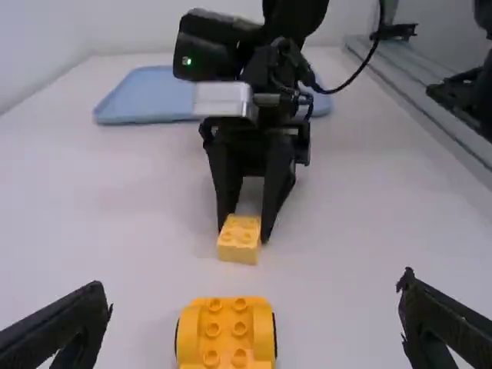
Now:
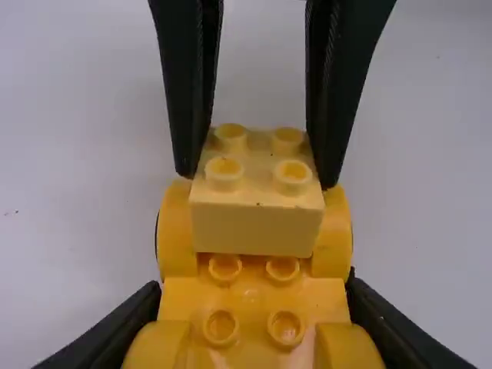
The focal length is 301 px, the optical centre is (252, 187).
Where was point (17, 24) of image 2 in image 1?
[94, 180]
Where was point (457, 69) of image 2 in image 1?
[386, 198]
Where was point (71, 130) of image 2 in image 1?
[136, 260]
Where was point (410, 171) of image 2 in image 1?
[346, 279]
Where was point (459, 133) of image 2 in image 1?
[381, 249]
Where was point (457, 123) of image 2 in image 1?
[380, 242]
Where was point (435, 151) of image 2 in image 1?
[364, 264]
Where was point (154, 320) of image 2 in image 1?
on the gripper
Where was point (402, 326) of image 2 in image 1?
on the gripper
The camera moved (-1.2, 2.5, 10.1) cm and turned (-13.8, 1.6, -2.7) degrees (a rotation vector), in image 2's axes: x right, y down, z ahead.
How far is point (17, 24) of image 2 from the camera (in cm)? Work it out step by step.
In image 1: (94, 180)
Lens distortion: small
Corrected for the turn = (94, 180) rotated by (13.8, -1.6, 2.7) degrees = (79, 97)
Parallax in y = 97 - 24 = 73 px
Pixels from centre = 97 - 187 = -90 px
Depth = (focal length × move down - pixels from centre × move ahead) / parallax = (301 × 2.5 - (-90) × 10.1) / 73 = (752.5 - (-909)) / 73 = 1661.5 / 73 = 22.8 cm
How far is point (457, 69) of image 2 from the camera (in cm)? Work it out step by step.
In image 1: (386, 198)
Lens distortion: small
Corrected for the turn = (386, 198) rotated by (13.8, -1.6, 2.7) degrees = (379, 131)
Parallax in x = 379 - 457 = -78 px
Pixels from centre = 379 - 252 = 127 px
Depth = (focal length × move right - pixels from centre × move ahead) / parallax = (301 × (-1.2) - 127 × 10.1) / (-78) = (-361.2 - 1282.7) / (-78) = -1643.9 / (-78) = 21.1 cm
